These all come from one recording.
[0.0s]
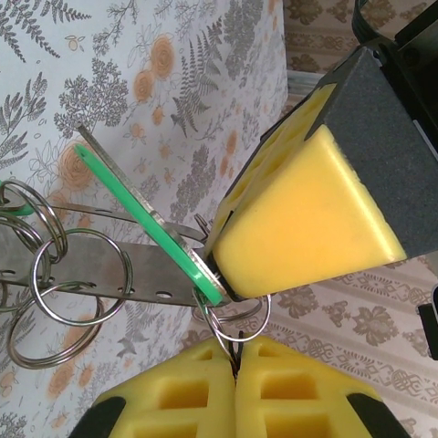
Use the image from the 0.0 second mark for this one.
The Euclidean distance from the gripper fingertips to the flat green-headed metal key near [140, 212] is 2 in.
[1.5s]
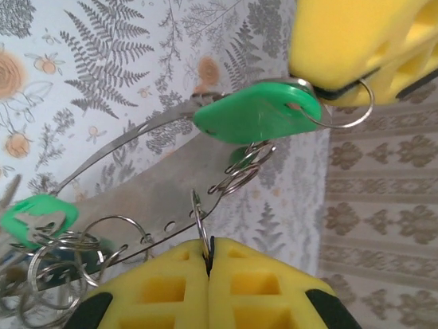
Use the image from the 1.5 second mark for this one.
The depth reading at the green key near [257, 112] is 4 in.
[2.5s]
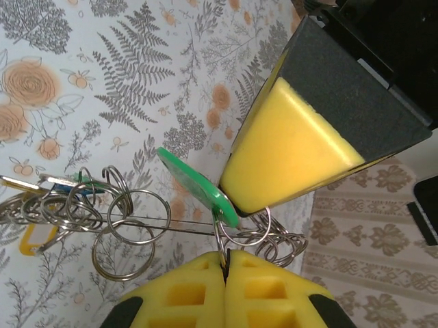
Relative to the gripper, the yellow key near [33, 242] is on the left.
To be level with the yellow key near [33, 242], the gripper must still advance 4 in.
